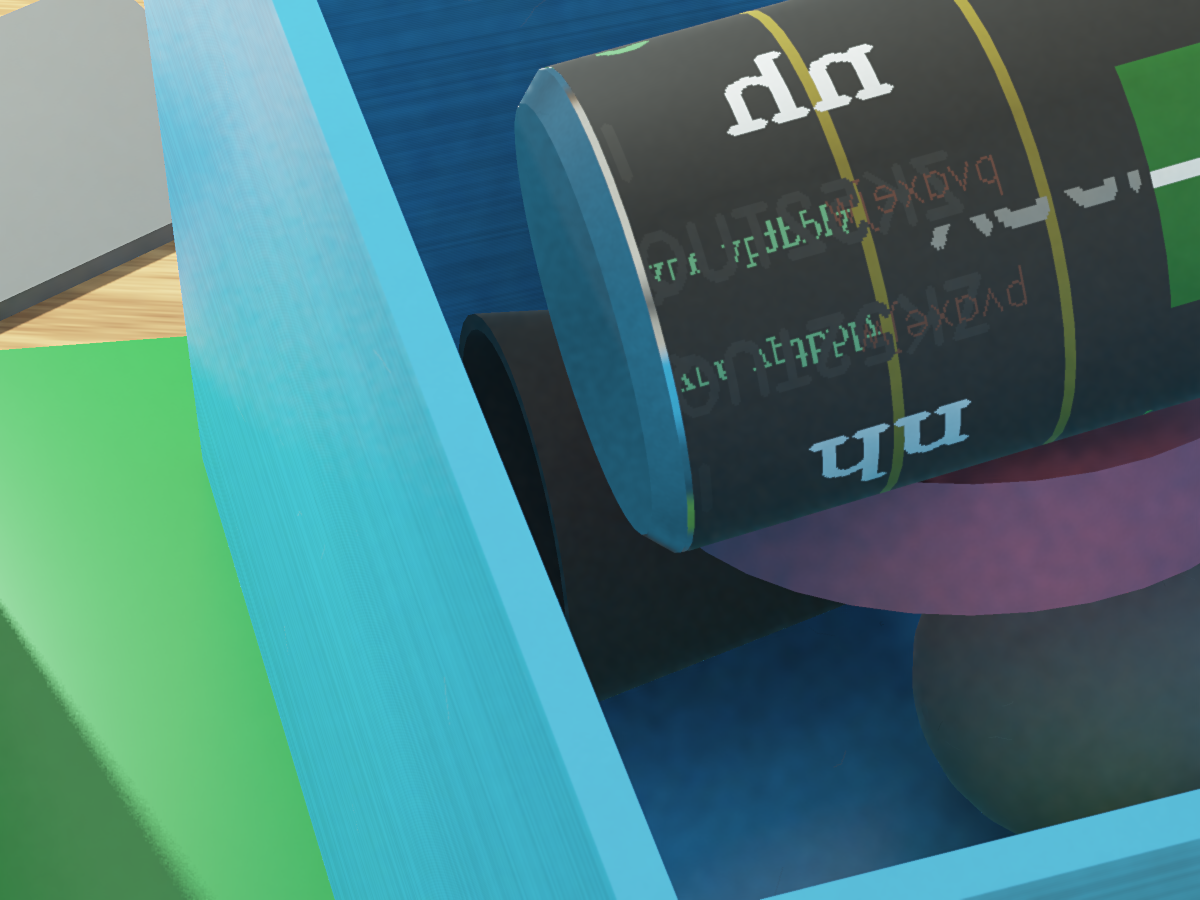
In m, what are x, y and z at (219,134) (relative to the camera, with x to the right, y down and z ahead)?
(-0.061, -0.050, 0.469)

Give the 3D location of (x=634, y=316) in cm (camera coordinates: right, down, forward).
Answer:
(0.5, -1.8, 39.8)

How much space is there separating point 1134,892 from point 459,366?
0.316 ft

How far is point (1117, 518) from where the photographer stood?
1.502ft

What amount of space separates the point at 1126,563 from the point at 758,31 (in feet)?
0.354

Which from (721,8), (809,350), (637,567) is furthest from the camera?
(721,8)

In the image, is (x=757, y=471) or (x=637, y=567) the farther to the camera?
(x=637, y=567)

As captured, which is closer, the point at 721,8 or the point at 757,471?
the point at 757,471

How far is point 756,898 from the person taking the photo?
0.545m

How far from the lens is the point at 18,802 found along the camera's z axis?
1.850 ft

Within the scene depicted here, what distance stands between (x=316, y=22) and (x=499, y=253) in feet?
0.764

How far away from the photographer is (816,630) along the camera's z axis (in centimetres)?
59.2

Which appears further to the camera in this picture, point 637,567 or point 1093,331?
point 637,567

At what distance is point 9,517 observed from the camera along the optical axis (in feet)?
2.025

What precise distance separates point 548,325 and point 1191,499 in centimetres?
13.4

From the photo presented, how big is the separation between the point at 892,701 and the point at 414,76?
6.06 inches

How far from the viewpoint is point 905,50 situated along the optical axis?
41.0cm

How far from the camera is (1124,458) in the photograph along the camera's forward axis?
0.455m

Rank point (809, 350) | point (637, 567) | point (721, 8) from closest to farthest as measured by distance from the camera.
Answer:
point (809, 350)
point (637, 567)
point (721, 8)

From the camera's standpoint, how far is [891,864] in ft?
1.806

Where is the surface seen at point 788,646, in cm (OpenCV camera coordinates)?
(3.8, 3.9, 58.9)

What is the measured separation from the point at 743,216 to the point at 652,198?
1.3 cm

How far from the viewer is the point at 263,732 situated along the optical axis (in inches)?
22.69
